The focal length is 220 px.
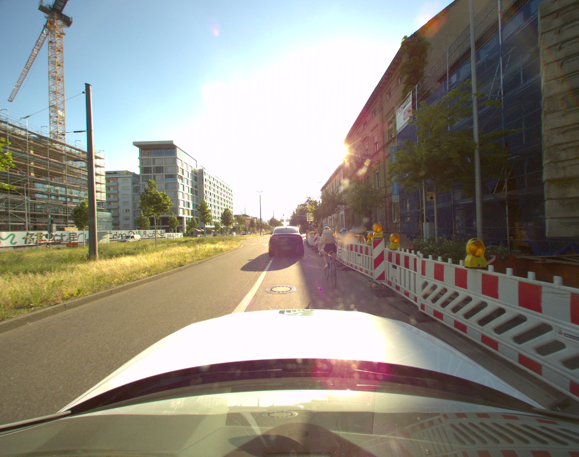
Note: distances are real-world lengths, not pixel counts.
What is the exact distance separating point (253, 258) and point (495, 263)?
9.39 metres

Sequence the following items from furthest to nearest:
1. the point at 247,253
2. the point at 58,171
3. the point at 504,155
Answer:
the point at 58,171, the point at 247,253, the point at 504,155

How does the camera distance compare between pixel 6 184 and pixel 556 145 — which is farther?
pixel 6 184

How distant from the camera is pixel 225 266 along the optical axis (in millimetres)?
9020

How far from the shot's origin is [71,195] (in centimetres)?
4417

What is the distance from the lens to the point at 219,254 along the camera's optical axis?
41.1 ft

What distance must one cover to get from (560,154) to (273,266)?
7908 mm

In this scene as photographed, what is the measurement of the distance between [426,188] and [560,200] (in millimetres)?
7021

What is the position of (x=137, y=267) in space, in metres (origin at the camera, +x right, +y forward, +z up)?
(-5.77, 8.02, -1.46)

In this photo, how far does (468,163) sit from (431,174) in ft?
3.71

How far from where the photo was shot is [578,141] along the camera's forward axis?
3.43 meters

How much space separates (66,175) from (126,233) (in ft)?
50.4

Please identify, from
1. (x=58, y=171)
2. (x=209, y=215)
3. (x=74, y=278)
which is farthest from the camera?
(x=58, y=171)

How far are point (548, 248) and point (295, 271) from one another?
26.2ft

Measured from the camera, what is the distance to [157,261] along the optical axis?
9236 mm

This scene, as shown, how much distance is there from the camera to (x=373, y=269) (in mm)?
5367

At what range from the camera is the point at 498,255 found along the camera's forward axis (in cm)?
392

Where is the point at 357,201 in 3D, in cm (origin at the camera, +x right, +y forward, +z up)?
(488, 1645, 193)

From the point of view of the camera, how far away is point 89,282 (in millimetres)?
6082

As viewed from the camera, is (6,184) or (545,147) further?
(6,184)

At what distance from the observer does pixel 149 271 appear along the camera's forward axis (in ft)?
24.4

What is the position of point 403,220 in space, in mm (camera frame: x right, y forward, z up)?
(9232, 18255, 526)

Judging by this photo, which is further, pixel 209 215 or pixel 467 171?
pixel 209 215
